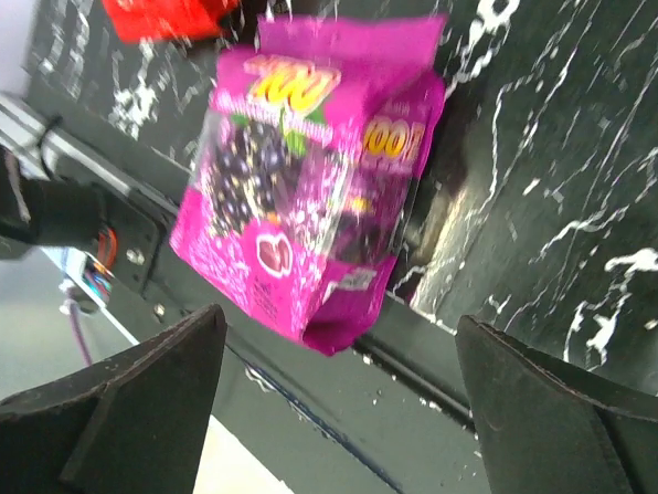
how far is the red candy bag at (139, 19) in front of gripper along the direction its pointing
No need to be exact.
0.30 m
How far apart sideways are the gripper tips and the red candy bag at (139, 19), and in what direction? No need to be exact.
left: 0.16 m
